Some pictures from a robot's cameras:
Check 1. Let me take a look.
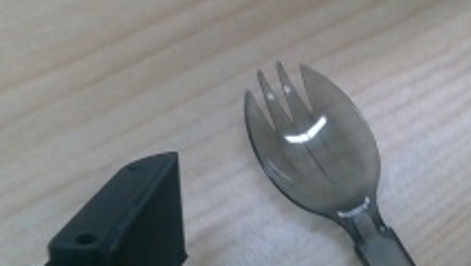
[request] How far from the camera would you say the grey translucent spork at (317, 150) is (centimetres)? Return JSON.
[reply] {"estimate_cm": 13.6}
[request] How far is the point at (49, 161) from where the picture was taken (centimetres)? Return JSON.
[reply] {"estimate_cm": 13.9}
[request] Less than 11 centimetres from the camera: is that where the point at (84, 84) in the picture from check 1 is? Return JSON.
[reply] {"estimate": false}
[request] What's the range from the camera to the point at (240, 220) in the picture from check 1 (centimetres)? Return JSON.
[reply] {"estimate_cm": 12.8}
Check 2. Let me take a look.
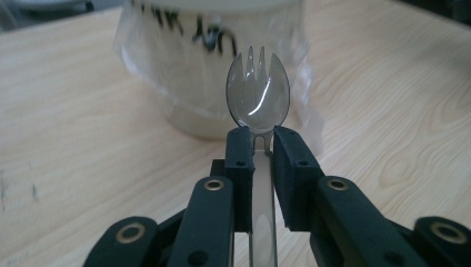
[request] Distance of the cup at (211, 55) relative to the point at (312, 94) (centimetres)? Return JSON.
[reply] {"estimate_cm": 17.0}
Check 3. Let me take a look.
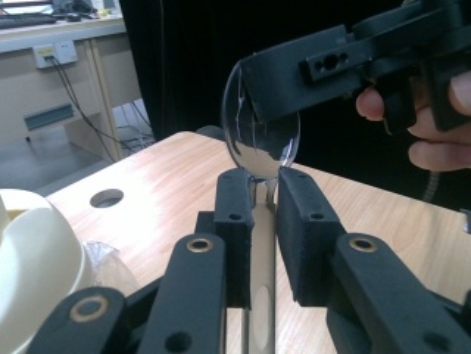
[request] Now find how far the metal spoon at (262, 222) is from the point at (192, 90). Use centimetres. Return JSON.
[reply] {"estimate_cm": 149.0}
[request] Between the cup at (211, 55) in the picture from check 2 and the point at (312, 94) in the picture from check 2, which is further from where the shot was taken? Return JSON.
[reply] {"estimate": "point at (312, 94) in the picture from check 2"}
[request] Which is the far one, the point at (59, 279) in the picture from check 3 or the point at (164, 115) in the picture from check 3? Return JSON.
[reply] {"estimate": "point at (164, 115) in the picture from check 3"}
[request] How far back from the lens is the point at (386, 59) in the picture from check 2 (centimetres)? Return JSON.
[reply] {"estimate_cm": 34.1}
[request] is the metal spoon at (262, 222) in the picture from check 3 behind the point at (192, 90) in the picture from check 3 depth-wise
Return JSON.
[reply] {"estimate": false}
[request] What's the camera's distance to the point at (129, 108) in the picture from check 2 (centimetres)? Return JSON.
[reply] {"estimate_cm": 26.1}
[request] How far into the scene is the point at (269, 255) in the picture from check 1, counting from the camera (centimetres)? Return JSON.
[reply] {"estimate_cm": 12.4}
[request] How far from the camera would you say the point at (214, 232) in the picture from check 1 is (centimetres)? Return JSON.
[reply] {"estimate_cm": 12.7}
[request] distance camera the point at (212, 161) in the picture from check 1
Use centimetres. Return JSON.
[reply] {"estimate_cm": 13.6}
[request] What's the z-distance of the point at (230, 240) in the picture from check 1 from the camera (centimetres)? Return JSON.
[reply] {"estimate_cm": 12.6}
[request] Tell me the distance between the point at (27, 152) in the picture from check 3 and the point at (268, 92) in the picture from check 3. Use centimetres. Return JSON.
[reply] {"estimate_cm": 228.5}
